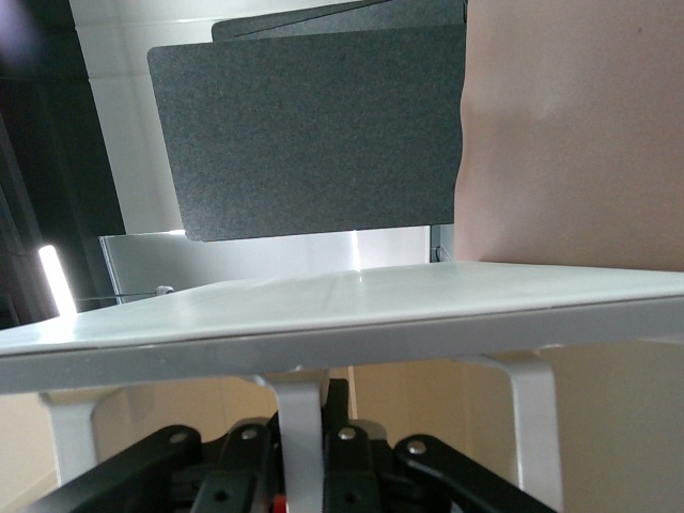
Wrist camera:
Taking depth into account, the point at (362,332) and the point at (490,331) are 3.5 centimetres apart.
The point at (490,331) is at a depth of 11.3 centimetres.
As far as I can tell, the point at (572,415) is 22.6 centimetres from the camera.
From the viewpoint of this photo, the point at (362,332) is 11.3 centimetres away.
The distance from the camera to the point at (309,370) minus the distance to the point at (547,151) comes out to -16.8 centimetres.
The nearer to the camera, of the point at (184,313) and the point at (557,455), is the point at (557,455).
